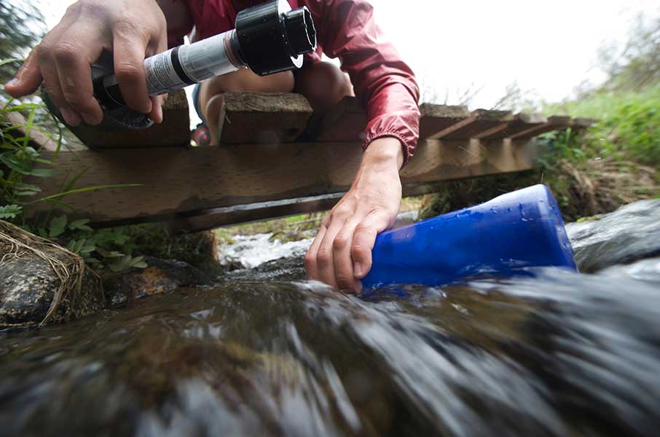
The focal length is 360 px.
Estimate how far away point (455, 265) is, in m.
0.398
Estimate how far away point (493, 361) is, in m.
0.276
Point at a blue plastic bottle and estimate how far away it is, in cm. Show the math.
Pixel: (476, 242)
Opposite edges: (362, 280), (563, 223)
Size in the image = sqrt((563 - 362)^2 + (280 - 223)^2) = 209 px
Actual size: about 22.3 cm
Distance from the camera = focal length * actual size / size in the image = 360 * 22.3 / 209 = 38.4 cm
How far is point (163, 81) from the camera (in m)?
0.445
